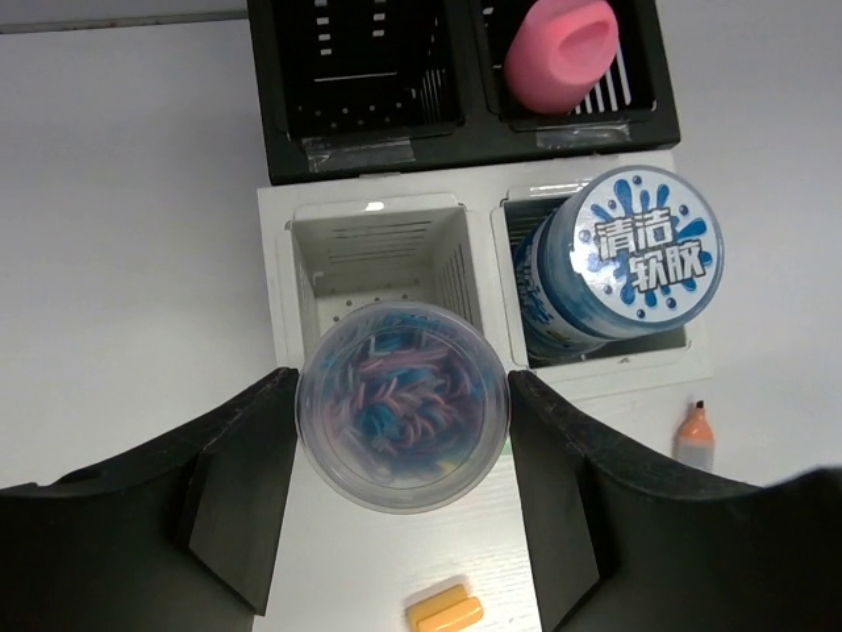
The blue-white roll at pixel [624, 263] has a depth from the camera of 187 mm.
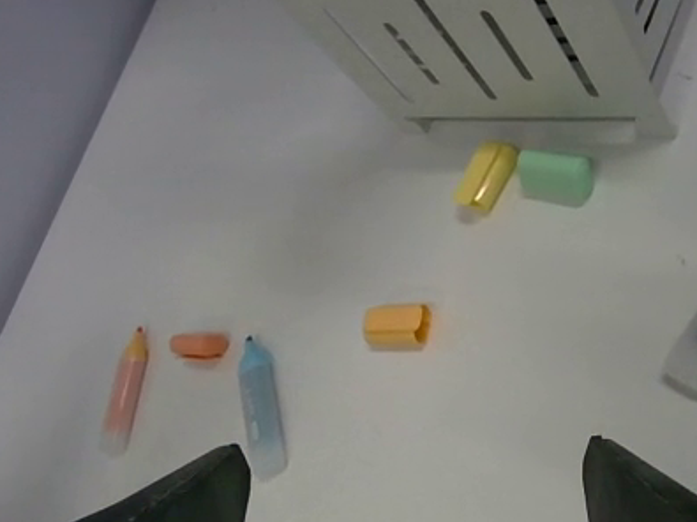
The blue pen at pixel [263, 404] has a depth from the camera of 443 mm.
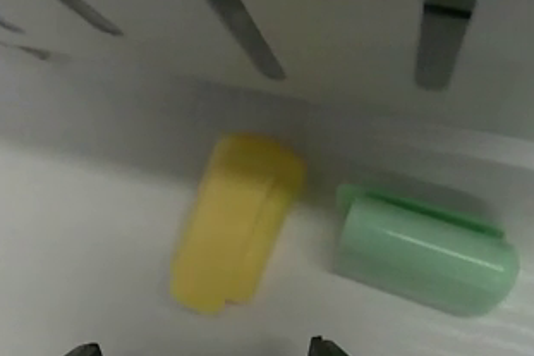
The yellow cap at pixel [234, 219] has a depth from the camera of 167 mm.
